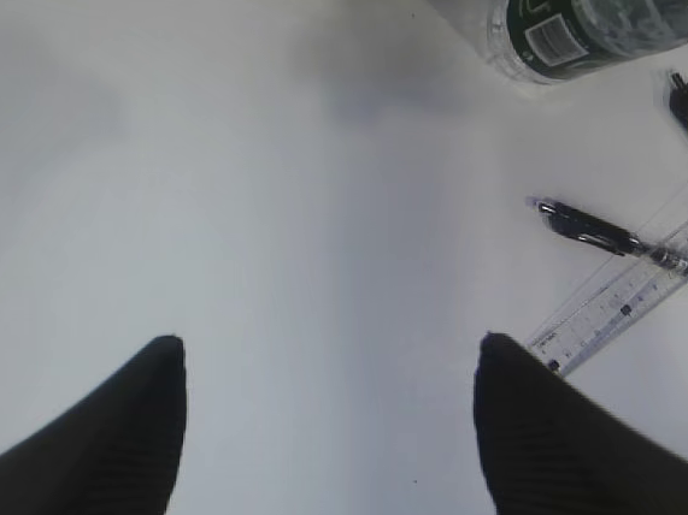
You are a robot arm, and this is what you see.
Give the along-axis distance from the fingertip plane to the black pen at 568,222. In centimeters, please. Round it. ~20cm
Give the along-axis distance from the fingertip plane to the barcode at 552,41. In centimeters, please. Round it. ~17cm
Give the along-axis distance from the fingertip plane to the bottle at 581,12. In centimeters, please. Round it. ~15cm
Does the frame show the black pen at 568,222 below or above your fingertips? above
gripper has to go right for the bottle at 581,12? yes
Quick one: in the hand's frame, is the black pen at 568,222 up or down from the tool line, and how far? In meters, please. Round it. down by 0.04m
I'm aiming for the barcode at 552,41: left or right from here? right
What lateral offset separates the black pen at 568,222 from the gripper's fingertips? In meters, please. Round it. right by 0.13m
